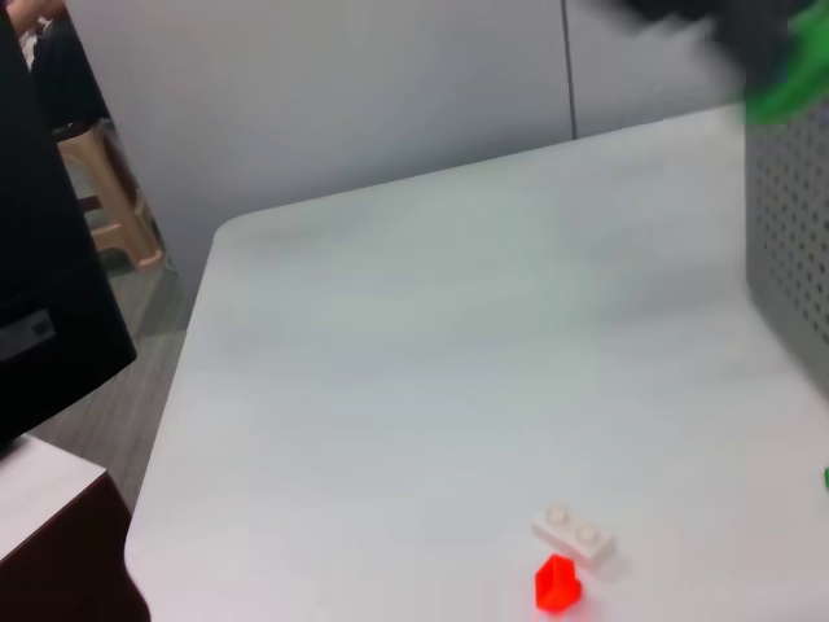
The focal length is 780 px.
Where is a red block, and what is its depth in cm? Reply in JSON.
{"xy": [557, 583], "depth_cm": 30.0}
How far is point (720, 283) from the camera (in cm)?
46.0
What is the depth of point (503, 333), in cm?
46.1
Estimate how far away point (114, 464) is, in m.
1.639
